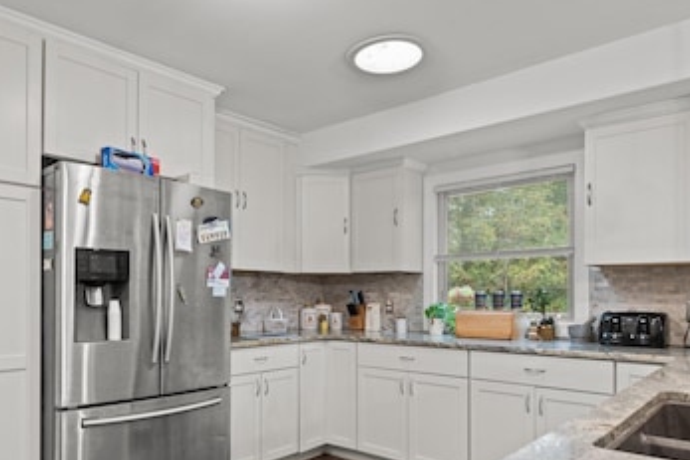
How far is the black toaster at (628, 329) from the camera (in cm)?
297.7
